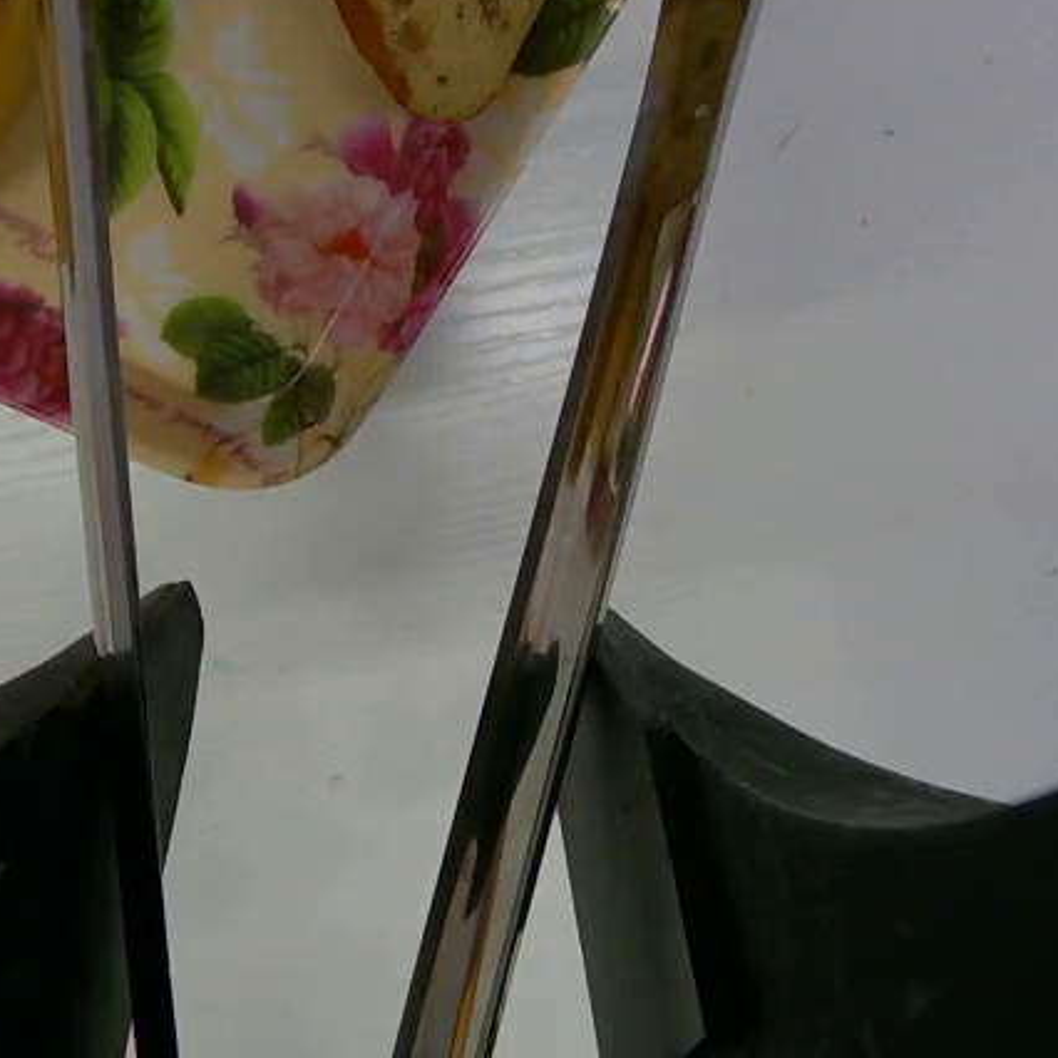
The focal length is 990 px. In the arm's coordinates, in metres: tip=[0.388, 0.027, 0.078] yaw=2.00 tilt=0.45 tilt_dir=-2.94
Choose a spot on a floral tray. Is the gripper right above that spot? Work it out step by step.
Floral tray: at (294, 227)
Spot straight below the gripper: (348, 462)
Error right in the image ≈ -0.008 m
Error up in the image ≈ 0.047 m
Image right, in the arm's axes = (cos(yaw), sin(yaw)) = (cos(2.00), sin(2.00)) = (-0.416, 0.909)
Image up, in the arm's axes = (-sin(yaw), cos(yaw)) = (-0.909, -0.416)
Move = error right × image right + error up × image up = -0.008 × (-0.416, 0.909) + 0.047 × (-0.909, -0.416) = (-0.039, -0.027) m
Goal = tip + move = (0.388, 0.027) + (-0.039, -0.027) = (0.349, 0.000) m
Distance to move = √((-0.039)² + (-0.027)²) = 0.047 m
Lined up (within 0.02 m)? 0.047 ≥ 0.02, so no
